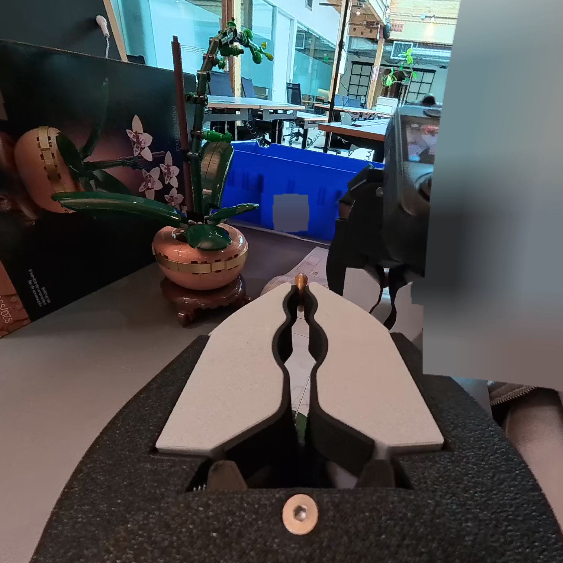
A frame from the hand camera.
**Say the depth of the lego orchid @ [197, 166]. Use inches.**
10

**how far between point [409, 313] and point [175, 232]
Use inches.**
8

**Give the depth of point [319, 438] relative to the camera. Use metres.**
0.07

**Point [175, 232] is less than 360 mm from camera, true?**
Yep

